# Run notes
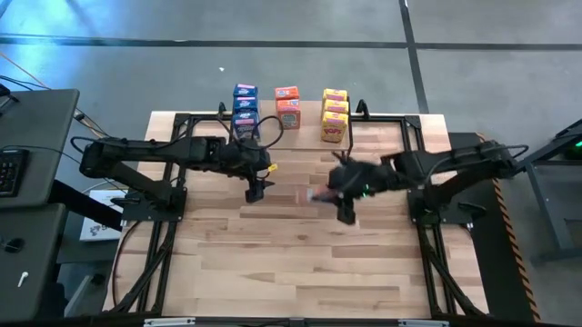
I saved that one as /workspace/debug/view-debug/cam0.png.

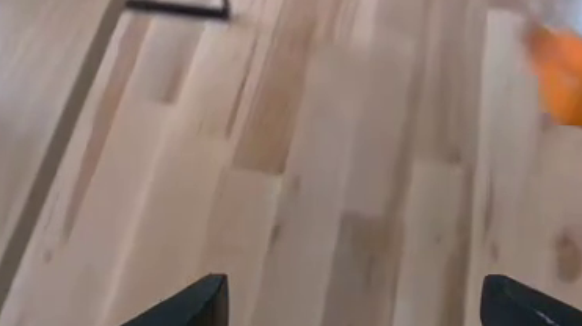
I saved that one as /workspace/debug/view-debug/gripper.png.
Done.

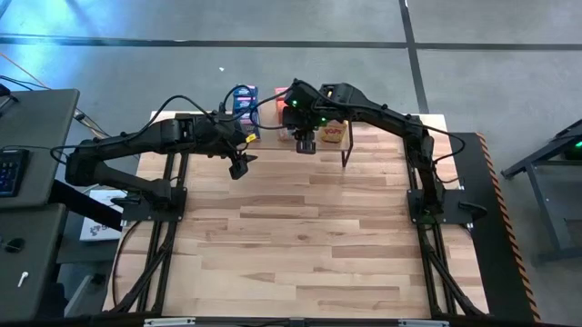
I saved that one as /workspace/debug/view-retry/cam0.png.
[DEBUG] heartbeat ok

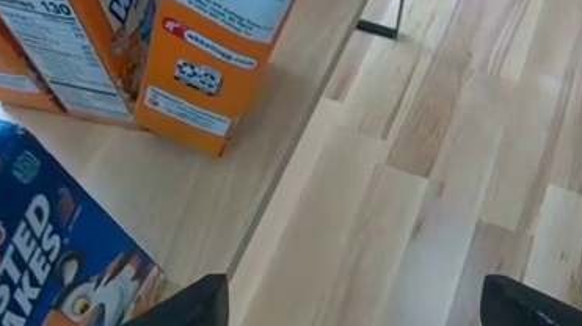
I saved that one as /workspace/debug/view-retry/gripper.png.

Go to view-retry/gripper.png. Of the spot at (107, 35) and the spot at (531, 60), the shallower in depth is the spot at (107, 35).
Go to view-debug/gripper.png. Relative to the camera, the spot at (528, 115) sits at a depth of 372 mm.
